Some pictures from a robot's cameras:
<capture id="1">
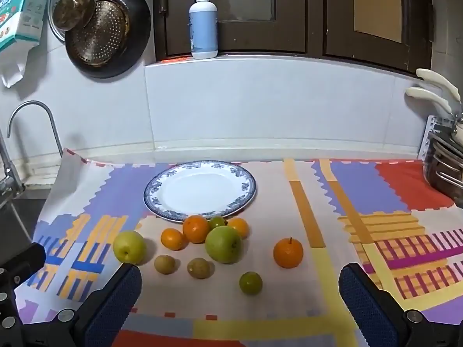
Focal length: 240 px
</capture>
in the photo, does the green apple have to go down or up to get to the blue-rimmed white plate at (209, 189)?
up
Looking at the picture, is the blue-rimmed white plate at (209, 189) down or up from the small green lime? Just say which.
up
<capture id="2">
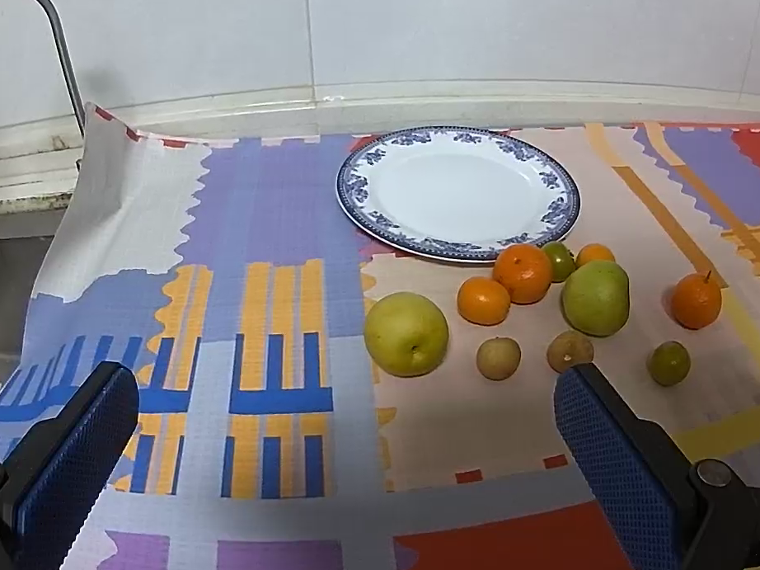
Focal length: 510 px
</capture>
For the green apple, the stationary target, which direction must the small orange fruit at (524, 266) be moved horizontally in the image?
left
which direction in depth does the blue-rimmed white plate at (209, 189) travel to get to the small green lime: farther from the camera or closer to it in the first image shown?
closer
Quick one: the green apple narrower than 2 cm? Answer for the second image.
No.
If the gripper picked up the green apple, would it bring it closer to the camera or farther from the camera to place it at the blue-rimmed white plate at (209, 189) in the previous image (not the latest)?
farther
